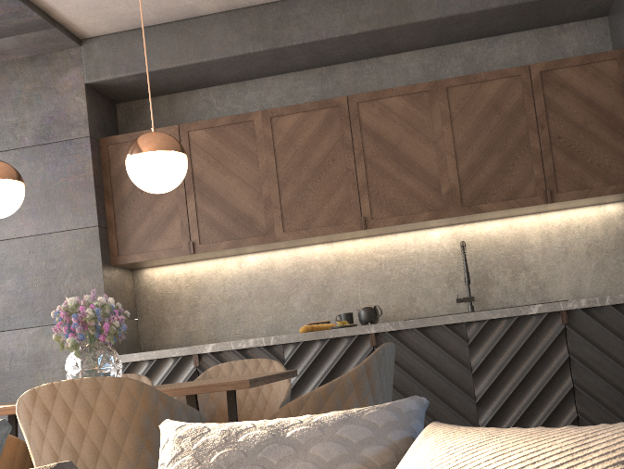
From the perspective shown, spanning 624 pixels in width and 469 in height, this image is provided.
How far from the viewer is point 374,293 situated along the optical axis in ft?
17.8

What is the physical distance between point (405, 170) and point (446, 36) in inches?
37.7

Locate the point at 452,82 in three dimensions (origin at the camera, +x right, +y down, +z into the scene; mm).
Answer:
(871, -941, 5148)

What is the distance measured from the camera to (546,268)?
524 centimetres

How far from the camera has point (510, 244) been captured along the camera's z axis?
5303 mm

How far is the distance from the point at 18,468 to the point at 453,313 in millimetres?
3326

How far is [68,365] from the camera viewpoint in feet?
10.1

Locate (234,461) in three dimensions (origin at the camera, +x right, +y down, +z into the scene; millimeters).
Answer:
(-130, 382, 1357)

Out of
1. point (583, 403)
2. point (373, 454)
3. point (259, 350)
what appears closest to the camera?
point (373, 454)

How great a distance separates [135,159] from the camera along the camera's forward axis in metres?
3.11

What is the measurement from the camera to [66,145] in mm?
5433

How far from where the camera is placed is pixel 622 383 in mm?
4547

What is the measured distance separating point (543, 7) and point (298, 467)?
4424 mm

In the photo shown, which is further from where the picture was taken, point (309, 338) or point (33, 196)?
point (33, 196)

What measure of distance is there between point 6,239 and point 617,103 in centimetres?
397

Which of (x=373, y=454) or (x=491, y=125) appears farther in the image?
(x=491, y=125)

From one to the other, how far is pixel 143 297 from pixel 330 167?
1636 mm

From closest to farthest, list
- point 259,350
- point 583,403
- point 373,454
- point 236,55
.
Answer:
point 373,454 → point 583,403 → point 259,350 → point 236,55

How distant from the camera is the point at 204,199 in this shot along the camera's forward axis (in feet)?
17.6

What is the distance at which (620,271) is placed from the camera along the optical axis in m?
5.16

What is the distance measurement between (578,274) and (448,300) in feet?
2.73

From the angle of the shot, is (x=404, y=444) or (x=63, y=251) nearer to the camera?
(x=404, y=444)

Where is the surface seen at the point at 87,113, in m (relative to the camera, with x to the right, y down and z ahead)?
(-1.47, -0.79, 5.43)
